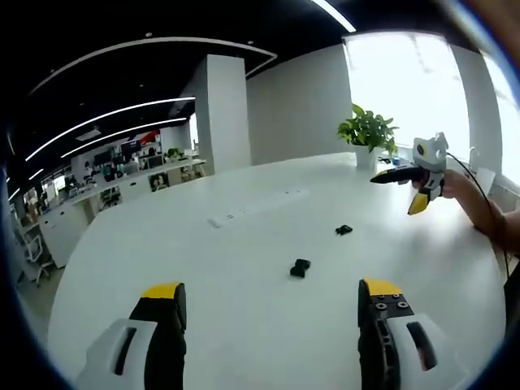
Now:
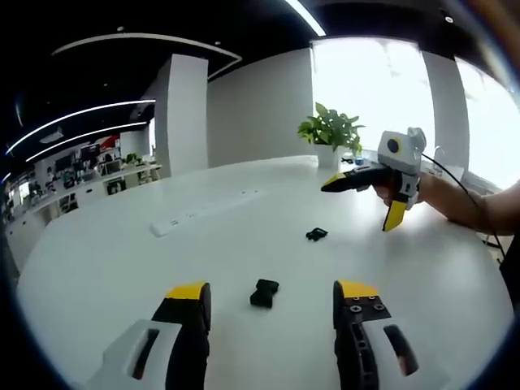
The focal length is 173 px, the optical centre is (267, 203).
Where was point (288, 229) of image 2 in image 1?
[323, 225]
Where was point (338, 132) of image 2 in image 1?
[374, 133]
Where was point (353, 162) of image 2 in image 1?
[391, 162]
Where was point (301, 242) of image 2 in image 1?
[331, 237]
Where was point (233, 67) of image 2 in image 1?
[270, 64]
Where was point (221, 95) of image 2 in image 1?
[260, 93]
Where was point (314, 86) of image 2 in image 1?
[351, 84]
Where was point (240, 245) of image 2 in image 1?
[284, 236]
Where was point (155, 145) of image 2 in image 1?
[197, 140]
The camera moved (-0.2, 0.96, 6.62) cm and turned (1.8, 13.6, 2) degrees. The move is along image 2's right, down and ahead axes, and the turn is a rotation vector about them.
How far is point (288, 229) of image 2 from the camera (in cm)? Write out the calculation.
Match in image 1: (323, 225)
Lens distortion: small
Without the rotation = (323, 225) rotated by (-1.8, -13.6, -2) degrees = (281, 228)
Parallax in x = 281 - 288 = -7 px, too small to triangulate
Estimated depth ~ 25.0 cm
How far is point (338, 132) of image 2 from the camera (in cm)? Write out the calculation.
Match in image 1: (374, 133)
Lens distortion: too large to triangulate
Estimated depth ~ 77.6 cm
